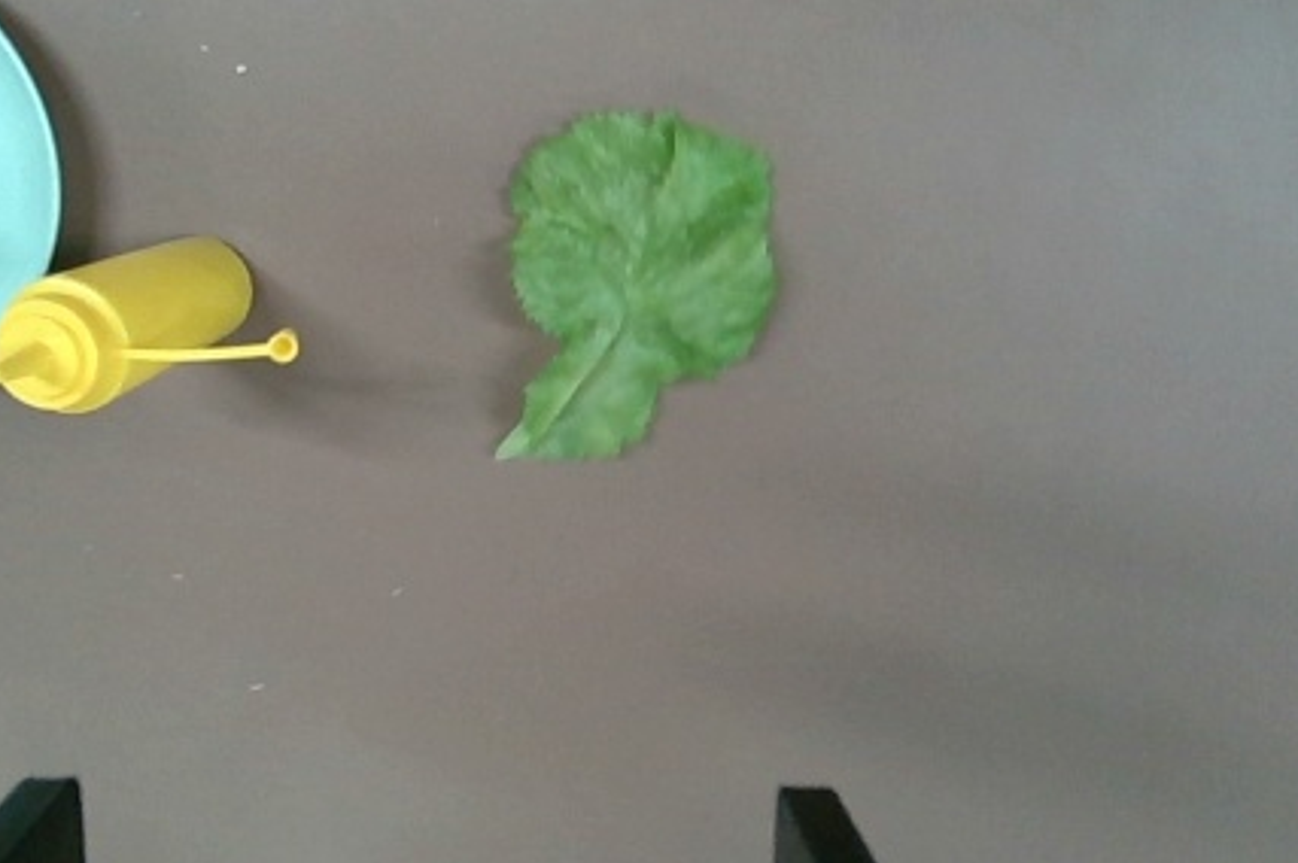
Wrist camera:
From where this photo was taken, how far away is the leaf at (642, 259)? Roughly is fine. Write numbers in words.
fifty centimetres

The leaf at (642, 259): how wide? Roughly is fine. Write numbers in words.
eleven centimetres

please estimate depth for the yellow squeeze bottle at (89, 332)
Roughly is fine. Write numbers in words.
thirty-nine centimetres

